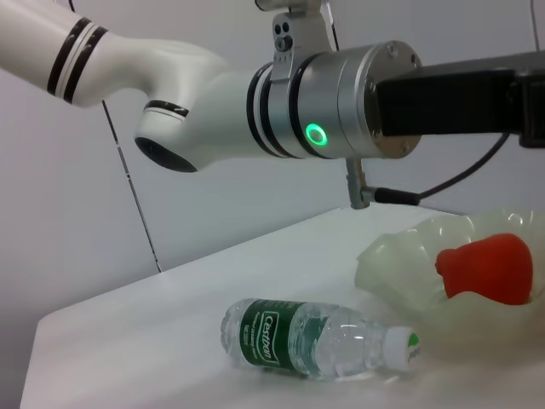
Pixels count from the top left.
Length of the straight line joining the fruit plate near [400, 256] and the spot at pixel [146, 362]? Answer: ~11.8 inches
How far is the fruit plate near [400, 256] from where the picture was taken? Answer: ~22.0 inches
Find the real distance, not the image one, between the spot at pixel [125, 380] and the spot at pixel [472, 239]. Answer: ~15.6 inches
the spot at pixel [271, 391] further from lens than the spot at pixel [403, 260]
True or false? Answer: false
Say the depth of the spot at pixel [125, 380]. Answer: ~21.0 inches
